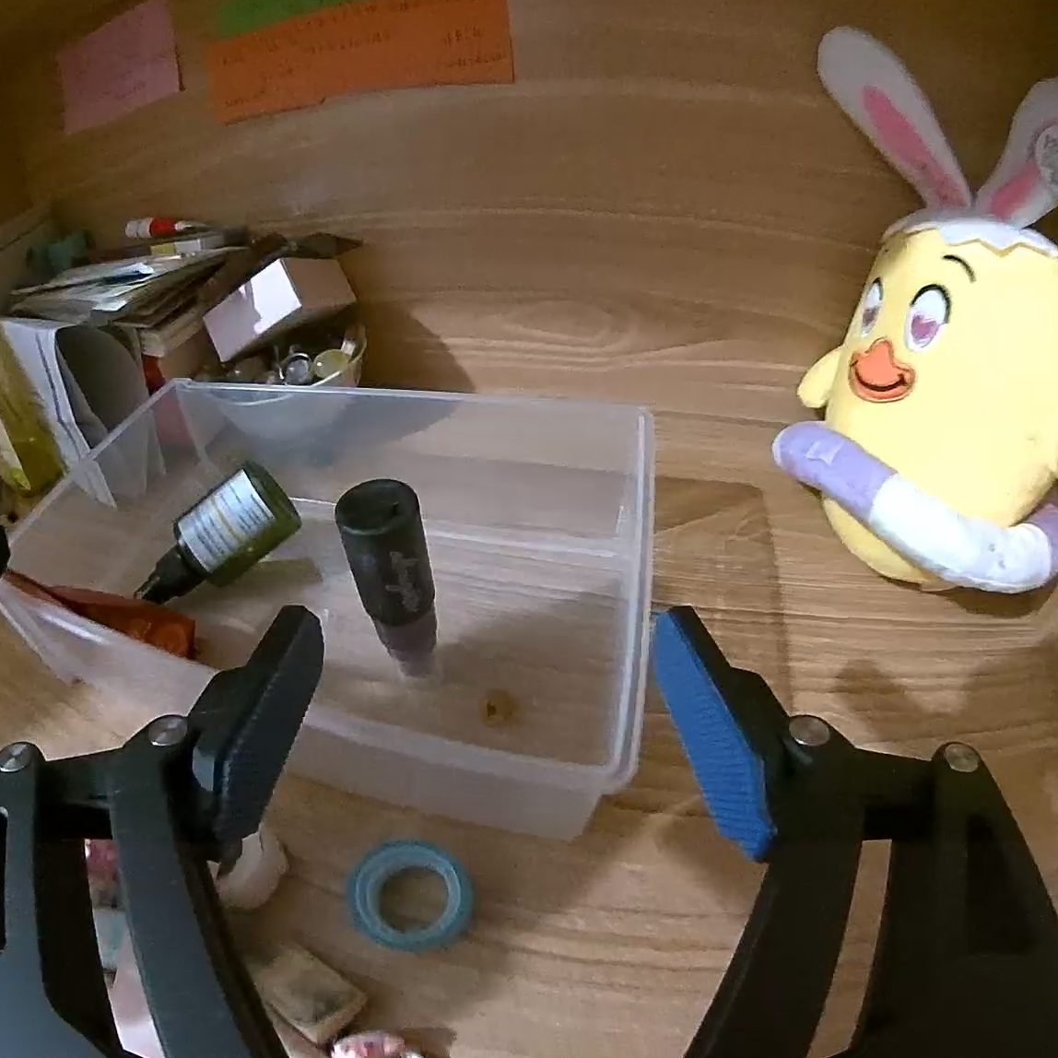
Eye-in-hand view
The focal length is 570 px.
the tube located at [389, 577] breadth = 25 millimeters
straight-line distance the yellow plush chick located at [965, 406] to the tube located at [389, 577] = 221 millimeters
